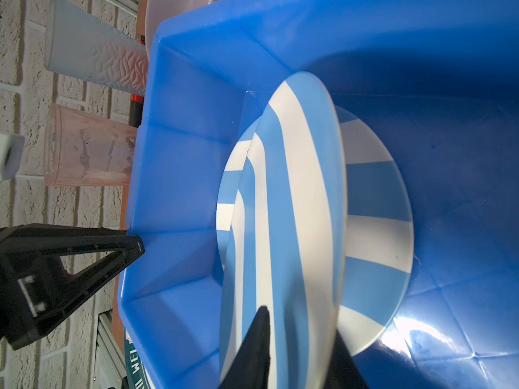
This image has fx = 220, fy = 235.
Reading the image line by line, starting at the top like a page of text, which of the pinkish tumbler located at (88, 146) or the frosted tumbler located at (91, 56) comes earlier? The frosted tumbler.
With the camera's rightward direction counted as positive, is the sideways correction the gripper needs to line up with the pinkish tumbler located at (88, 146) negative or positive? Negative.
